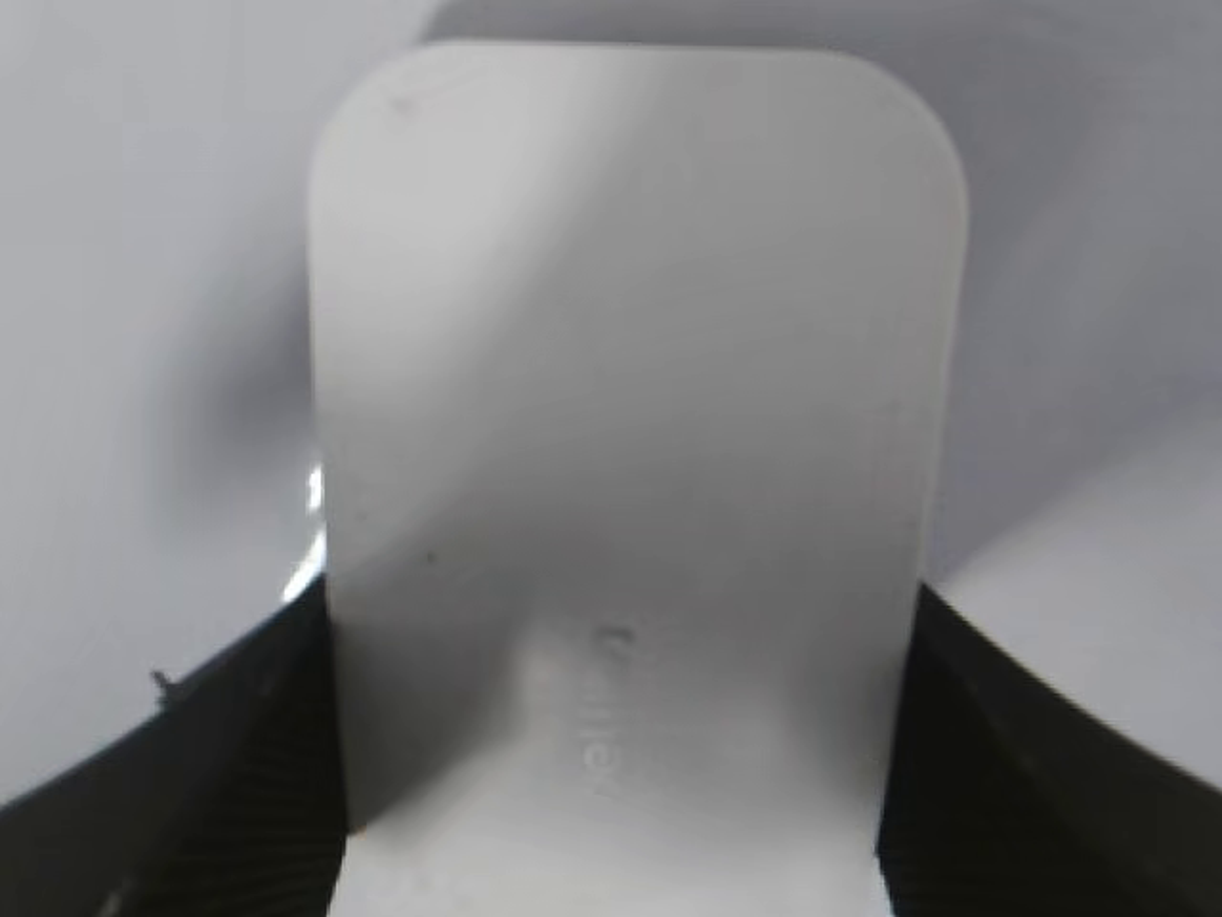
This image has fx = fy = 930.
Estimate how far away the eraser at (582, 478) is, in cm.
9.1
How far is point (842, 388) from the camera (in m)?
0.089
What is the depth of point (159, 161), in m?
0.123
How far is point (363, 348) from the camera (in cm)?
9.0
